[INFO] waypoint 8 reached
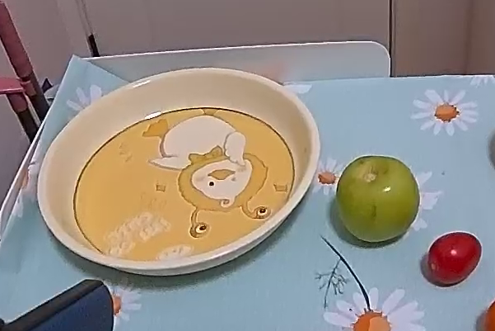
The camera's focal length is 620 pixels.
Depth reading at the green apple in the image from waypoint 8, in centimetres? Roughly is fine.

Estimated at 37 cm.

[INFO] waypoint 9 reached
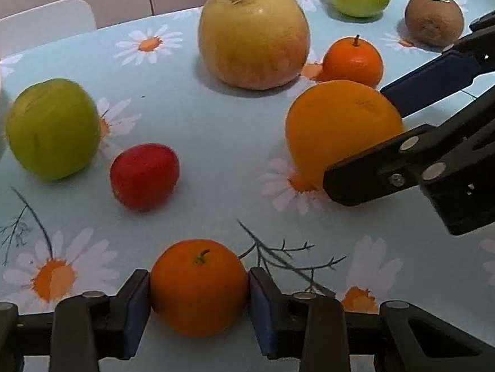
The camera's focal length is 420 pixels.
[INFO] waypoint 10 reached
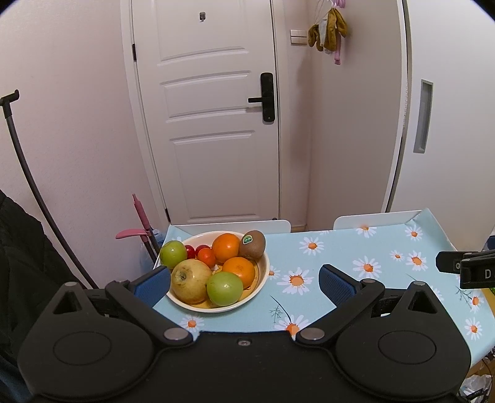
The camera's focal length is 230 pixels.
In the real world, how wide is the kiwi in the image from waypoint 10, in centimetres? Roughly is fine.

Somewhere near 5 cm.

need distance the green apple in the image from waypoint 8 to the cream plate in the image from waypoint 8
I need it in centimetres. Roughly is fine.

approx 23 cm

